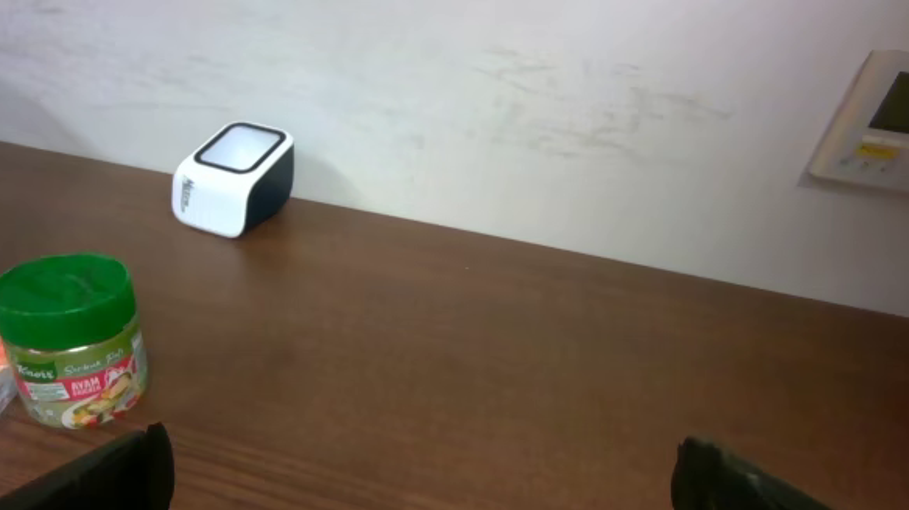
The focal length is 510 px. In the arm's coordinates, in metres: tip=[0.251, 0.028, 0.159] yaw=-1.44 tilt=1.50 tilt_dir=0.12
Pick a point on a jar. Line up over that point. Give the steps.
Jar: pixel (63, 296)
Spot straight below the gripper: below the image
Offset right in the image ≈ -0.177 m
Offset up in the image ≈ 0.162 m
Image right, in the arm's axes = (cos(yaw), sin(yaw)) = (cos(-1.44), sin(-1.44)) = (0.130, -0.991)
Image up, in the arm's axes = (-sin(yaw), cos(yaw)) = (0.991, 0.130)
Move = offset right * image right + offset up * image up = -0.177 * (0.130, -0.991) + 0.162 * (0.991, 0.130) = (0.138, 0.196) m
New position = tip + move = (0.251, 0.028) + (0.138, 0.196) = (0.389, 0.224) m
Length of the move = sqrt(0.138^2 + 0.196^2) = 0.240 m
Lined up already (within 0.02 m)? 0.240 >= 0.02, so no
